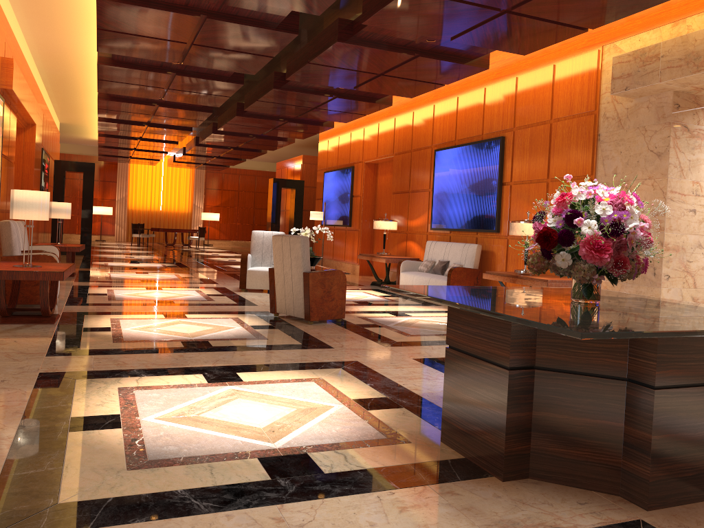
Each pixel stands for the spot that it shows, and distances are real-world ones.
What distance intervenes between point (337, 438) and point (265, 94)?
819 centimetres

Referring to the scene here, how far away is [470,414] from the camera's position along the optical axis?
2872mm

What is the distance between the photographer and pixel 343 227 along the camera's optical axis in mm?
15082

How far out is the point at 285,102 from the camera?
11.0m

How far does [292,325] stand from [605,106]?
15.1 feet

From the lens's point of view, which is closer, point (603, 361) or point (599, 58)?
point (603, 361)

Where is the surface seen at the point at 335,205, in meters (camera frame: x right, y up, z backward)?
(-0.41, 0.87, -15.49)

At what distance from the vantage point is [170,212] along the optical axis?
28197 millimetres

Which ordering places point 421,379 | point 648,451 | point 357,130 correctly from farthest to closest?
point 357,130, point 421,379, point 648,451

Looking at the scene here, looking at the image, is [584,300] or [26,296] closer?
[584,300]

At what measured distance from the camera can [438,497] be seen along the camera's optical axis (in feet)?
8.02

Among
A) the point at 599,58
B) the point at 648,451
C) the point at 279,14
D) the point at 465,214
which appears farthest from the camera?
the point at 465,214

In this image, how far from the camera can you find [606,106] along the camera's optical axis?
7.41 m

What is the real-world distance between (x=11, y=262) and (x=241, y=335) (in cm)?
260

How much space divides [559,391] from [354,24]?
18.8ft

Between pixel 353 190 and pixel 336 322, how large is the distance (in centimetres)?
800

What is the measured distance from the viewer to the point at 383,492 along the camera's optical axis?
2.46m

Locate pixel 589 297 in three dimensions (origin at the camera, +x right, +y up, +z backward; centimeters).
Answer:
(117, -28, -300)

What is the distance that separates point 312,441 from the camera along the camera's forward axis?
9.89ft

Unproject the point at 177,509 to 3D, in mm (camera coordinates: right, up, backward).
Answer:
(-636, -986, -2223)

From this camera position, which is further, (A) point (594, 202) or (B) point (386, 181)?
(B) point (386, 181)

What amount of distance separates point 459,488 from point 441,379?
1.92 m

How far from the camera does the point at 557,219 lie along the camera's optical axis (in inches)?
120
